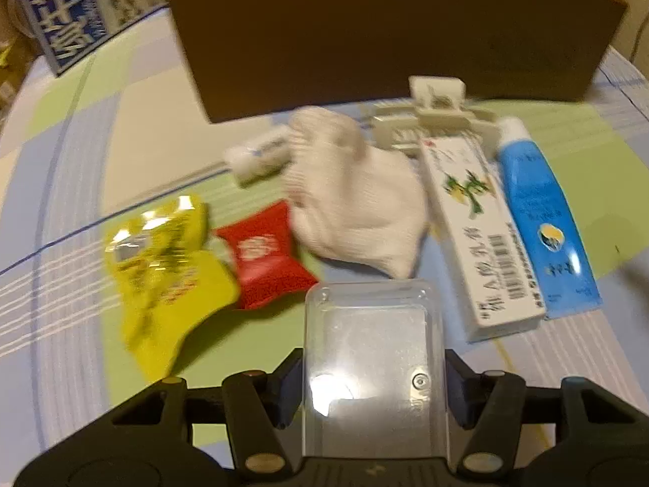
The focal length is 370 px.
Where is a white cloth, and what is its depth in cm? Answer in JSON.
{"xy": [358, 201], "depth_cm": 19.0}
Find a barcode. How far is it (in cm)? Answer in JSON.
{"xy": [504, 261], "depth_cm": 18.5}
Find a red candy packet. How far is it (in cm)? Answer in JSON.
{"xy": [269, 272], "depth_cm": 18.3}
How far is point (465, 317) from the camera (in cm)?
19.0
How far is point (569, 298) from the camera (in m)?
0.202
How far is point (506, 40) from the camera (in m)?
0.229
